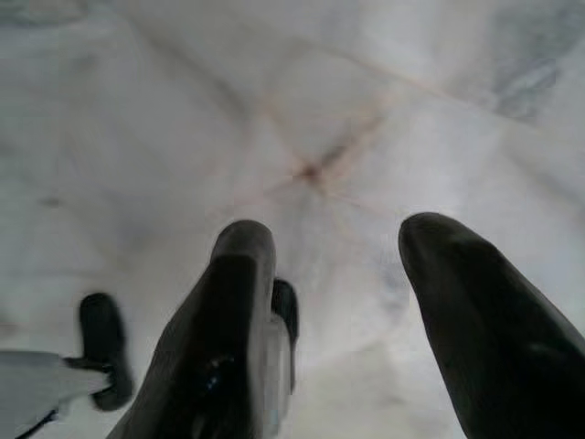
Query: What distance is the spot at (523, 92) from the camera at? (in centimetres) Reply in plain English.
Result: Seen from the camera, the spot at (523, 92) lies at a depth of 63.8cm.
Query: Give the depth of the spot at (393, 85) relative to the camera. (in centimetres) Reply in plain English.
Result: Looking through the camera, the spot at (393, 85) is about 63.2cm away.
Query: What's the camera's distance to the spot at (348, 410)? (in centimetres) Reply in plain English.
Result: The distance between the lens and the spot at (348, 410) is 60.7cm.
